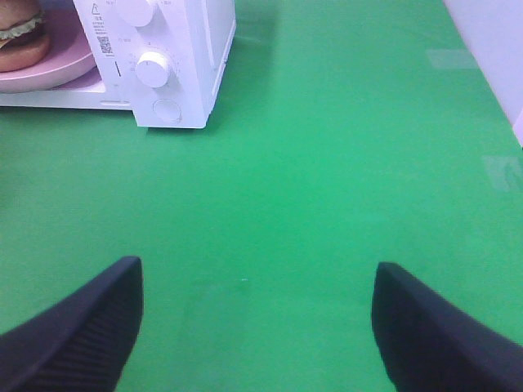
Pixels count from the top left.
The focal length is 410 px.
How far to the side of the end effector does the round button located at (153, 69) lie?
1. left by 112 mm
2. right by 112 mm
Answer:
1
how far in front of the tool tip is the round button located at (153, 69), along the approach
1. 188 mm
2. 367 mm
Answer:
2
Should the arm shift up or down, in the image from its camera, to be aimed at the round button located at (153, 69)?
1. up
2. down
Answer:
1
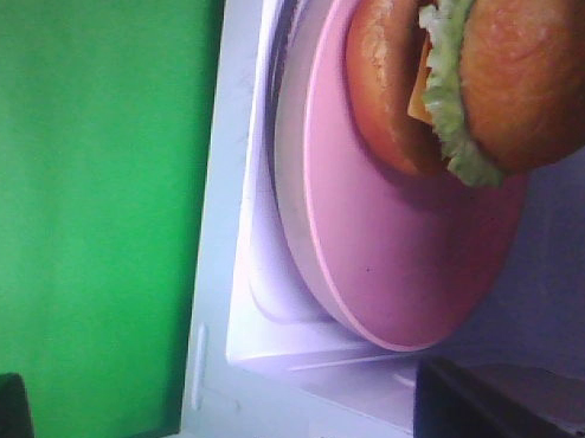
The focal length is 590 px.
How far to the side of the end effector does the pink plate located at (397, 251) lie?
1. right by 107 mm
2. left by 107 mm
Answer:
1
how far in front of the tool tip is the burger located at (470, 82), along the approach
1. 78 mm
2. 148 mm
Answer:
2
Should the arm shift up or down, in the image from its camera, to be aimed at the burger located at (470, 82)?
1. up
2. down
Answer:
1
